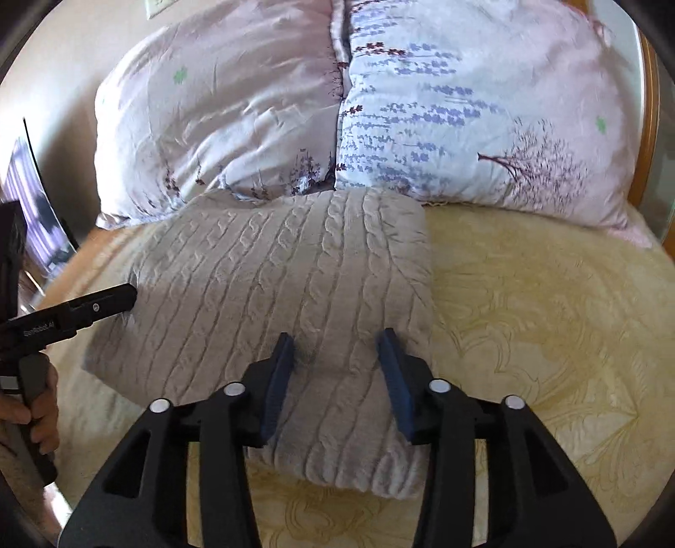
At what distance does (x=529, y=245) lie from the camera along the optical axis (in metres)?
0.205

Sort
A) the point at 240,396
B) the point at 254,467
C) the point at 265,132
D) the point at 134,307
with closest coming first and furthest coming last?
the point at 240,396 → the point at 254,467 → the point at 134,307 → the point at 265,132

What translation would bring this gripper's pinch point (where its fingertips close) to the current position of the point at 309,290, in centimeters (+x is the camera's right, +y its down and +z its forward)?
(-1.6, -2.8, 0.9)

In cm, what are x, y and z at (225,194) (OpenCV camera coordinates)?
(-13.8, -10.0, 29.0)

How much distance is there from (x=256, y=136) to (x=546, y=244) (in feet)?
1.137

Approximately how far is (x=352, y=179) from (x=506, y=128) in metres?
0.177

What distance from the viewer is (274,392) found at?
82mm

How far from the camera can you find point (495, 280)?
18.3cm

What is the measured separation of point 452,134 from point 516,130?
0.069 m

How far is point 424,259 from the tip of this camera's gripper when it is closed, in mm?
68

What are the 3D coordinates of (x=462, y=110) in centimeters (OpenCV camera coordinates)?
(12.1, -15.9, 19.4)

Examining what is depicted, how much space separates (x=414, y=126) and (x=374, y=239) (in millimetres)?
147

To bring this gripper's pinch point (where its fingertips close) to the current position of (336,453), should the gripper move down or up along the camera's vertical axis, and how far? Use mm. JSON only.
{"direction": "down", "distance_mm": 32}

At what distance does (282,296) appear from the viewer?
0.447 feet

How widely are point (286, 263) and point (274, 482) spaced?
127 mm

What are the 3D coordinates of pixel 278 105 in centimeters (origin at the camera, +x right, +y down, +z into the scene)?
(-7.1, -20.6, 26.3)

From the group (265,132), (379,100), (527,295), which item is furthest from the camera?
(265,132)

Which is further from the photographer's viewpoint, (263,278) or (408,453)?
(263,278)

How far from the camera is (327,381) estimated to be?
104mm

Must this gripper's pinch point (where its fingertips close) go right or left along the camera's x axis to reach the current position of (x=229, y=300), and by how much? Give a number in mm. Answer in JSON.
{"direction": "left", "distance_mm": 61}

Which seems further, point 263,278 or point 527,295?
point 527,295

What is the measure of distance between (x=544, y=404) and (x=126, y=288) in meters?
0.280

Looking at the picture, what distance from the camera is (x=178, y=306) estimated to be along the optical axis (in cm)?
13.4

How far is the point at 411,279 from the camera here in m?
0.134

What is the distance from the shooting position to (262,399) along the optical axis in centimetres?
7.4

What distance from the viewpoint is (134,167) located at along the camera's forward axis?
28.8cm

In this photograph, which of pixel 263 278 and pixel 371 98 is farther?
pixel 371 98
